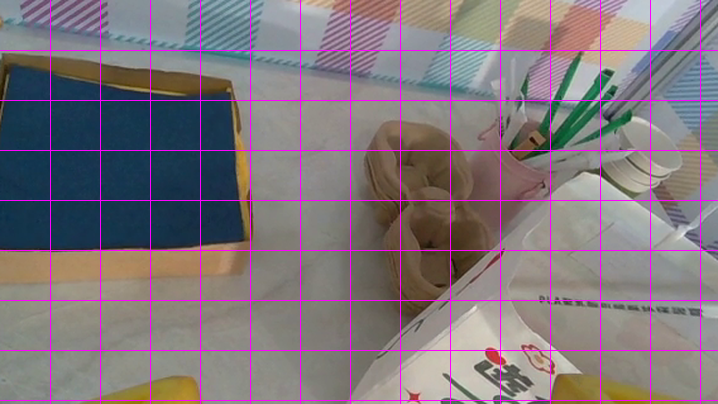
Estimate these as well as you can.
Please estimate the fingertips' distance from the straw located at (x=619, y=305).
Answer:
29.5 cm.
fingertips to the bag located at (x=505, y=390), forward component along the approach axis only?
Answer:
12.4 cm.
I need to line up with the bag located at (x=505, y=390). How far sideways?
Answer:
6.9 cm right.
